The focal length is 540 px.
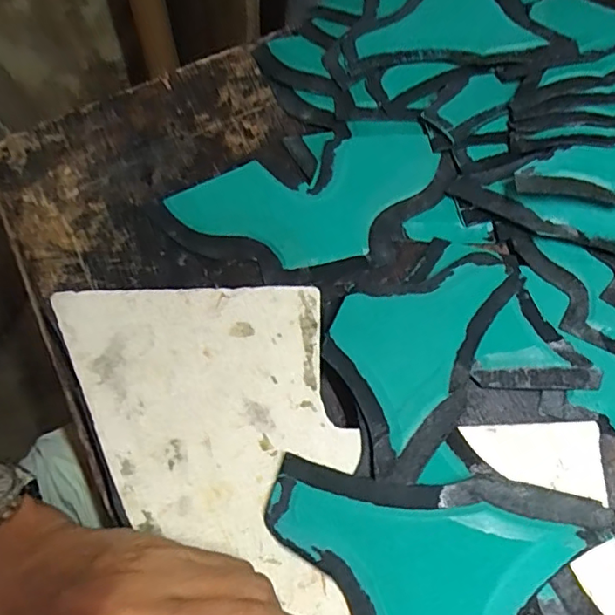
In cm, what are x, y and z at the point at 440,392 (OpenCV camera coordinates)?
(6.6, 4.2, 25.9)

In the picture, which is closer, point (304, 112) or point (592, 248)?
point (592, 248)

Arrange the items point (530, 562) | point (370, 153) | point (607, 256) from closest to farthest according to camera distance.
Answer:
point (530, 562)
point (607, 256)
point (370, 153)

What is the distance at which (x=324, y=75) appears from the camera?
1.236 ft

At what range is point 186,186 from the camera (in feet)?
1.156

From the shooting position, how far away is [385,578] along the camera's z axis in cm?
22.2

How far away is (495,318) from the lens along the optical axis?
0.943 ft

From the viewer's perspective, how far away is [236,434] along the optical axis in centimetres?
26.4

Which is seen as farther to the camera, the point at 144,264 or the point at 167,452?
the point at 144,264

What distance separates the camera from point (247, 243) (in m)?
0.333

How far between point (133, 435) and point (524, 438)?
190mm

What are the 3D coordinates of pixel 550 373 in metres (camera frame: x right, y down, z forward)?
(0.131, 0.036, 0.279)

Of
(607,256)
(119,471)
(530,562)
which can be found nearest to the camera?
(530,562)

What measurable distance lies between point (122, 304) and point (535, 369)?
22.5cm

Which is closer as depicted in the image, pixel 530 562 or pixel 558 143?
pixel 530 562

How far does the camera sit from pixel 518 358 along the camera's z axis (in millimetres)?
282

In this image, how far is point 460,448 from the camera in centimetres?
24.9

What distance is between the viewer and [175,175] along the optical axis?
0.356 metres

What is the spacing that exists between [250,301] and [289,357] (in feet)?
0.131

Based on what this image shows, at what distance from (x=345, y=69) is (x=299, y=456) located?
10.35 inches

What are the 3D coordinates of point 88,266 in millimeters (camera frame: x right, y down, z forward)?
(-129, -24, 335)

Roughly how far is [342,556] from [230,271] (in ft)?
0.573

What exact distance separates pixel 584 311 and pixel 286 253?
0.175 m
